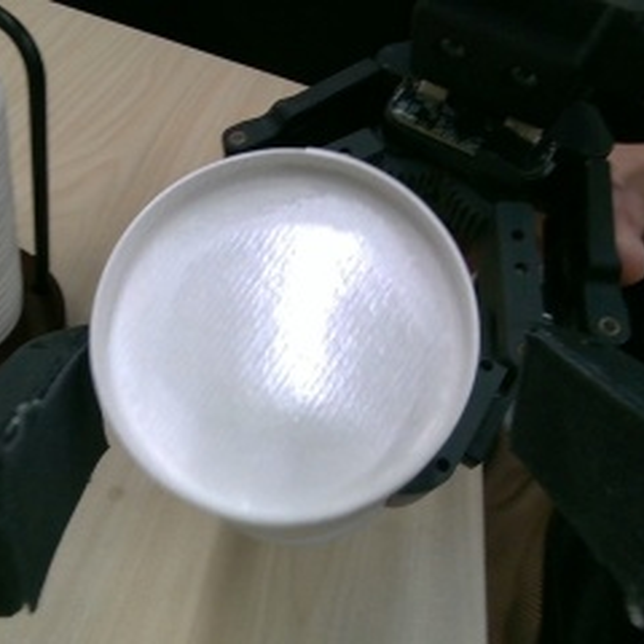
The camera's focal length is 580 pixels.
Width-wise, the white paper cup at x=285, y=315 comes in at 56 millimetres.
